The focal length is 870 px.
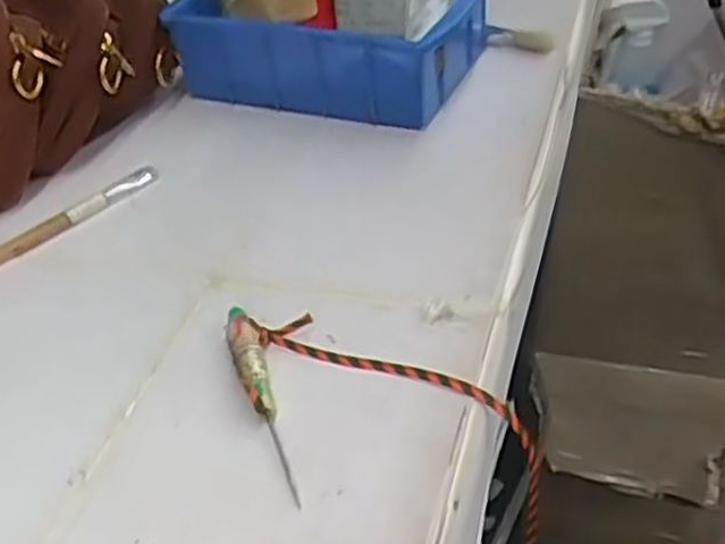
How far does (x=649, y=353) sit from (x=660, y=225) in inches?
7.17

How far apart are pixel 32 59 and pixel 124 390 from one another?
0.222m

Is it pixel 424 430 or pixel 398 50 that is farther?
pixel 398 50

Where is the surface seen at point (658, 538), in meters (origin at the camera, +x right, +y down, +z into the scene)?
(0.384, 0.347, 1.087)

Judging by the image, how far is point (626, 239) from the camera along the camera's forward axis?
30.45 inches

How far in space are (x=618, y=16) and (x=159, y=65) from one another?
579mm

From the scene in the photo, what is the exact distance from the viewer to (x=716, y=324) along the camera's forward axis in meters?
0.830

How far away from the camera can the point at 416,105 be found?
55.6 cm

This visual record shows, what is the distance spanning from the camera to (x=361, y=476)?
0.367 metres

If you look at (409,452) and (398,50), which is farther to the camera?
(398,50)

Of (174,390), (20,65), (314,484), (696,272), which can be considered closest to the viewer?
(314,484)

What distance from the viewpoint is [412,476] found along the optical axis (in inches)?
14.45

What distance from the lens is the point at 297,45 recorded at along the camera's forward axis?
1.889 feet

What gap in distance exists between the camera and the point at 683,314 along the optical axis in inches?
32.64

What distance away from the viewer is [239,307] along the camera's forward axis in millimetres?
445

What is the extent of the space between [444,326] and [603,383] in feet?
1.757

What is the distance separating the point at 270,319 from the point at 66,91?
21.7cm

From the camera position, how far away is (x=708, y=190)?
0.702m

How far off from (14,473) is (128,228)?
175 millimetres

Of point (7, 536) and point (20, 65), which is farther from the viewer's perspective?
point (20, 65)

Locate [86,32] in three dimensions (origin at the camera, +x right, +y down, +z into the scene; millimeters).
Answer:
(-165, -145, 548)

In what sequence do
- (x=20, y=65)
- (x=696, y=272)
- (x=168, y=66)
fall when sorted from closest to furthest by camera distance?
(x=20, y=65) → (x=168, y=66) → (x=696, y=272)

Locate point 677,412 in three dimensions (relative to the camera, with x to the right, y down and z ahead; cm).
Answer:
(33.9, 15.2, 90.1)
